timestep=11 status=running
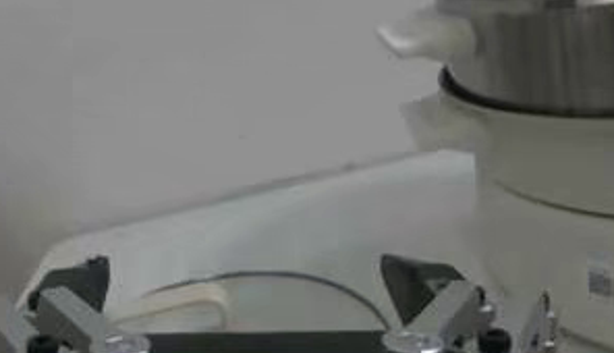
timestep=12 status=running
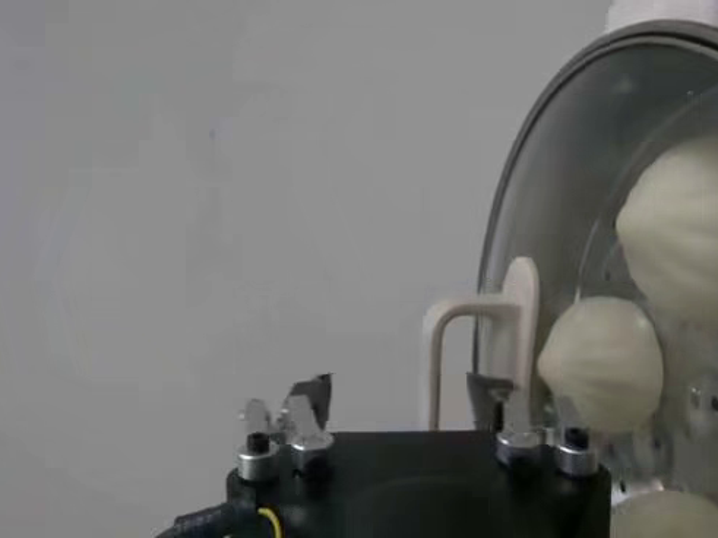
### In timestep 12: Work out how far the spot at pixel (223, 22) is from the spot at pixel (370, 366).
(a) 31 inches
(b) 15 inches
(b)

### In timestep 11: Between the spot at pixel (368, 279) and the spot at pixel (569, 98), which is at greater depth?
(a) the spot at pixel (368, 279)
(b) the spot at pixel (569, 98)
(a)

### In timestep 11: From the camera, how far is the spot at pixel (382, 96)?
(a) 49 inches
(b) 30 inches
(b)

